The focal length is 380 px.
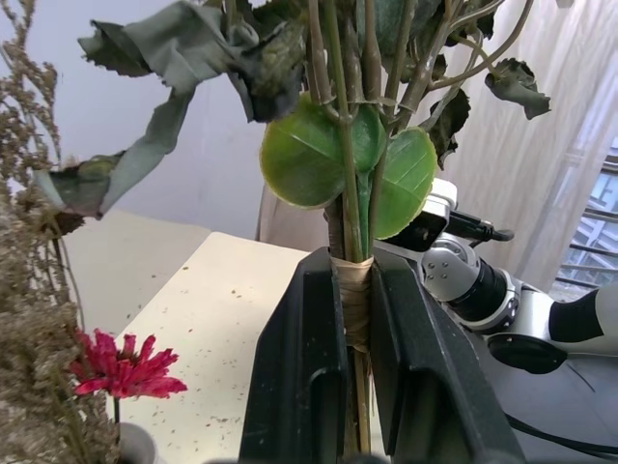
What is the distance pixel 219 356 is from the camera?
457 millimetres

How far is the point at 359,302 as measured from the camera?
87 mm

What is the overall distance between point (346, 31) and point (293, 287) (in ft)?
0.167

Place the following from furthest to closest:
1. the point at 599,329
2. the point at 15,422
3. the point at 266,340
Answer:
the point at 599,329, the point at 15,422, the point at 266,340

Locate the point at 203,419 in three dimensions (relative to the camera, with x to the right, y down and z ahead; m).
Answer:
(-0.104, 0.179, 0.369)

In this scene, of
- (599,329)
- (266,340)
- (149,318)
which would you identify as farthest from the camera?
(149,318)

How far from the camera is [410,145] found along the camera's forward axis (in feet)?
0.290

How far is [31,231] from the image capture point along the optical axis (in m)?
0.132

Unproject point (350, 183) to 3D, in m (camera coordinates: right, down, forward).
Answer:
(0.008, -0.011, 0.079)

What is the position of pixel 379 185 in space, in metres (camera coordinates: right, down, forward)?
(0.015, -0.011, 0.083)

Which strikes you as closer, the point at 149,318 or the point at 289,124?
the point at 289,124

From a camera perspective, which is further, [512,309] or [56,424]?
[512,309]

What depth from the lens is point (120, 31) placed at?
70 millimetres

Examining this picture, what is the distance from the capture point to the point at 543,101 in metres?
0.129

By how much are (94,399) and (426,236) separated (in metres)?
0.217

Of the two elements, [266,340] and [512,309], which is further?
[512,309]

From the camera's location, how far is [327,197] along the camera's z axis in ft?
0.268

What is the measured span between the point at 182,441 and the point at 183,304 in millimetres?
224

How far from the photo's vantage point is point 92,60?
78 mm

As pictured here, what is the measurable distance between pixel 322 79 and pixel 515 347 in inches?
14.83

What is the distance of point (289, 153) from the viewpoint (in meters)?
0.080

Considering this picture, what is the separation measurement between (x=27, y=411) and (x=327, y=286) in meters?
0.148
